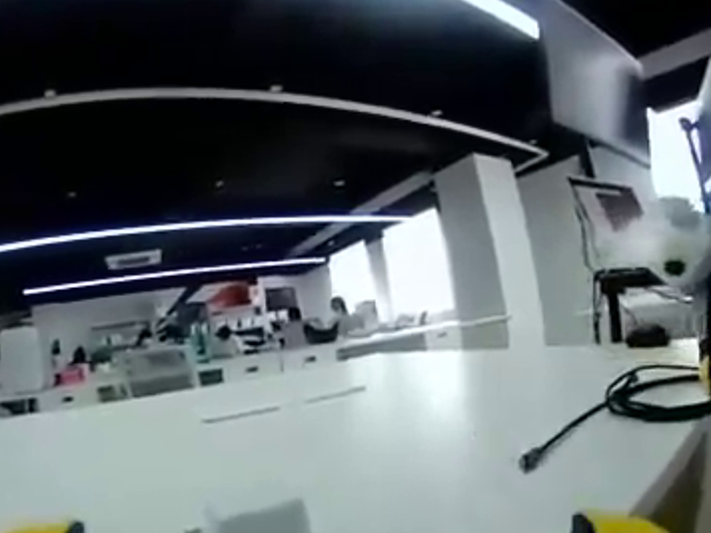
[request] what is distance of the white table at [436, 492] to the camera
[m] Format: JSON
[reply] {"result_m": 0.24}
[request] The monitor at [612, 224] — depth? [m] Format: JSON
[reply] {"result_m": 0.92}
